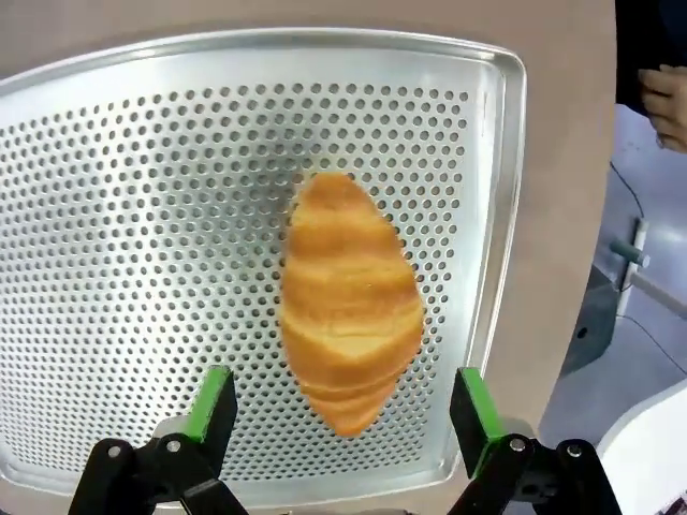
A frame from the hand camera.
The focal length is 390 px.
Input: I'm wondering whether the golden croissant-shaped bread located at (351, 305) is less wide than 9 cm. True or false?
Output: true
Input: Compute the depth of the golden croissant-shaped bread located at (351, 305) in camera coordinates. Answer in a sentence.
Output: The camera is separated from the golden croissant-shaped bread located at (351, 305) by 15.7 cm.
